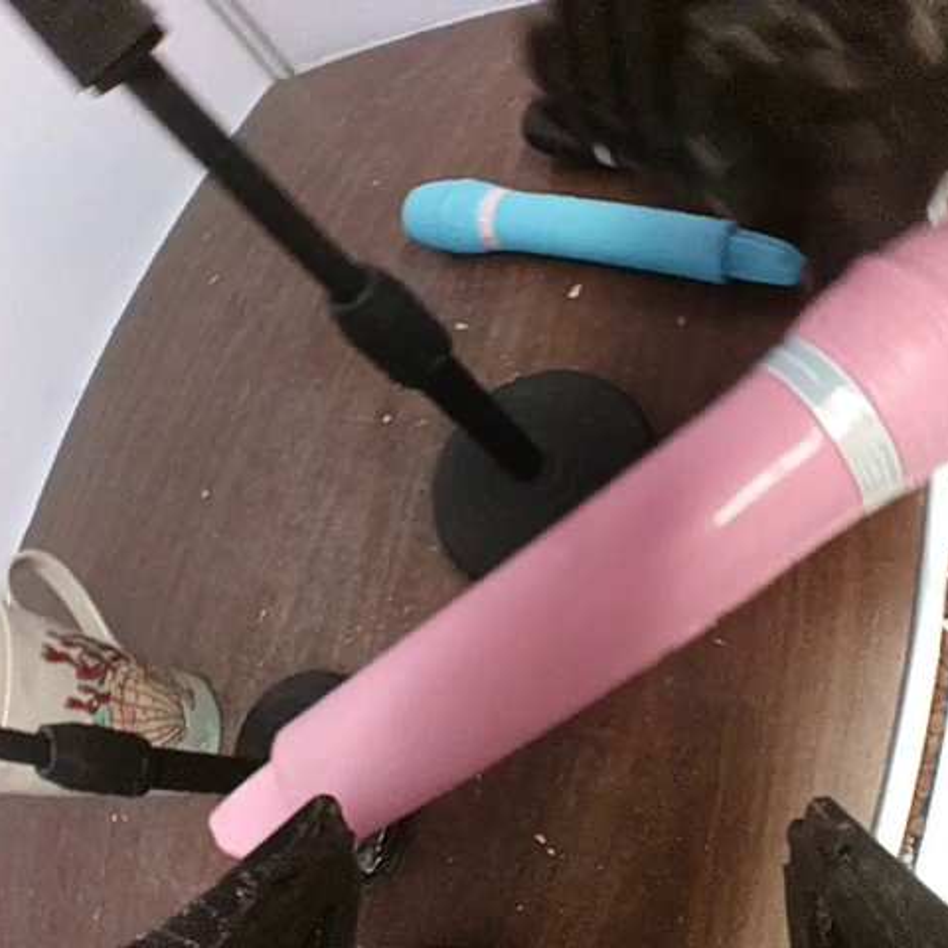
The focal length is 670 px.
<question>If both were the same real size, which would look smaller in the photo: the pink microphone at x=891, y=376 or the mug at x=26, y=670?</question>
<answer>The mug</answer>
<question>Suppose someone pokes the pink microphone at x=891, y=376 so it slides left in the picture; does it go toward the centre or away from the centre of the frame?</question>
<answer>Toward the centre</answer>
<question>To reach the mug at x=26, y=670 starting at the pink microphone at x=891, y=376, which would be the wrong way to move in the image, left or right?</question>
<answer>Right</answer>
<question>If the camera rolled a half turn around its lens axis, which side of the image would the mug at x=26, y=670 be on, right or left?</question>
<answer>Right</answer>
